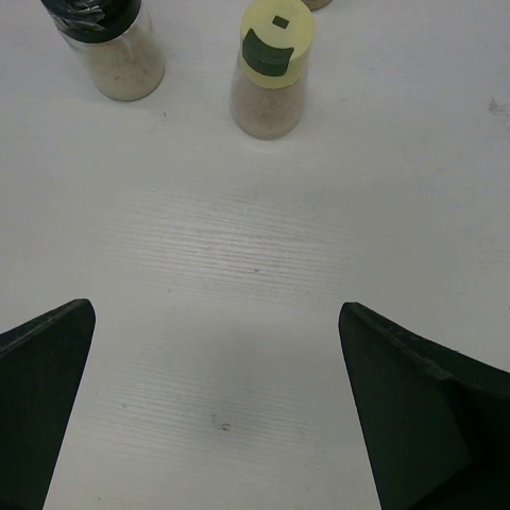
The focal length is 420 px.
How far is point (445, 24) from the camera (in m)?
0.361
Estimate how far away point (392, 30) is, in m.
0.362
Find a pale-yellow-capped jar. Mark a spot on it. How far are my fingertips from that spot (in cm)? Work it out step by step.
Where the fingertips would meet: pixel (216, 309), depth: about 14.9 cm
Pale-yellow-capped jar: pixel (276, 27), depth: about 25.3 cm
Forward = object depth - fingertip depth = 25.3 - 14.9 = 10.4 cm
Right of the fingertips: about 3.3 cm
Down from the fingertips: about -16.1 cm
Total distance = sqrt(forward^2 + right^2 + down^2) = sqrt(10.4^2 + 3.3^2 + (-16.1)^2) = 19.4 cm
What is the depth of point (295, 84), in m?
0.284
